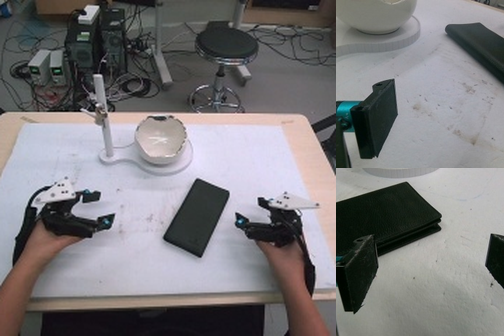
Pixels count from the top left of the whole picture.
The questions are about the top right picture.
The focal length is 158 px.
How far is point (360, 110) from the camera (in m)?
0.07
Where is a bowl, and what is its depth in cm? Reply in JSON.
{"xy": [374, 14], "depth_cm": 21.2}
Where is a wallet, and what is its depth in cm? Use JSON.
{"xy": [498, 54], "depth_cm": 24.8}
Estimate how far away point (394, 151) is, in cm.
13.7
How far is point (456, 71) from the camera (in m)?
0.23
